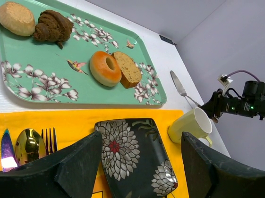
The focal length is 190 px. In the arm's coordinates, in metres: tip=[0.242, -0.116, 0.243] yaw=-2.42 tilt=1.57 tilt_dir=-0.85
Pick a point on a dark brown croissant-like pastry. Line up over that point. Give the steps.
Dark brown croissant-like pastry: pixel (53, 28)
Where the gripper would land: (47, 194)
Gap right in the image ≈ -0.111 m, after correcting for the viewing angle (in raw pixels, the point is right of the landing spot)
Gap up in the image ≈ 0.312 m
Image right, in the arm's axes = (cos(yaw), sin(yaw)) = (cos(-2.42), sin(-2.42)) = (-0.751, -0.661)
Image up, in the arm's axes = (-sin(yaw), cos(yaw)) = (0.661, -0.751)
Move = gap right · image right + gap up · image up = -0.111 · (-0.751, -0.661) + 0.312 · (0.661, -0.751) = (0.290, -0.161) m
New position = tip + move = (0.242, -0.116) + (0.290, -0.161) = (0.532, -0.277) m
Distance to move = √(0.290² + (-0.161)²) = 0.332 m
Lined up before moving (within 0.02 m)? 0.332 ≥ 0.02, so no
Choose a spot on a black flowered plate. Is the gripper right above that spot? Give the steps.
Black flowered plate: pixel (134, 165)
Where the gripper would land: (47, 194)
Gap right in the image ≈ 0.159 m
Gap up in the image ≈ 0.094 m
Image right, in the arm's axes = (cos(yaw), sin(yaw)) = (cos(-2.42), sin(-2.42)) = (-0.751, -0.661)
Image up, in the arm's axes = (-sin(yaw), cos(yaw)) = (0.661, -0.751)
Move = gap right · image right + gap up · image up = 0.159 · (-0.751, -0.661) + 0.094 · (0.661, -0.751) = (-0.057, -0.176) m
New position = tip + move = (0.242, -0.116) + (-0.057, -0.176) = (0.185, -0.292) m
Distance to move = √((-0.057)² + (-0.176)²) = 0.185 m
Lined up (within 0.02 m)? 0.185 ≥ 0.02, so no
